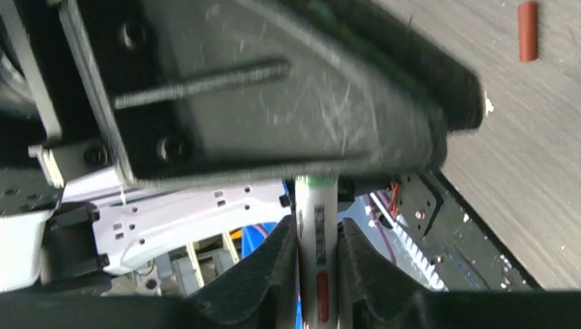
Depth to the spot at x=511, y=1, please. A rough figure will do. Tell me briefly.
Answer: Around 0.32 m.
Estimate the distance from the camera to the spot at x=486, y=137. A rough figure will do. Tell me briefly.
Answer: Maybe 0.37 m.
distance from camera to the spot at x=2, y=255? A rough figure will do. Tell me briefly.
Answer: It's 0.32 m away.
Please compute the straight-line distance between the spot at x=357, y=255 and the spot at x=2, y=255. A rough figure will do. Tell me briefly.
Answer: ~0.31 m
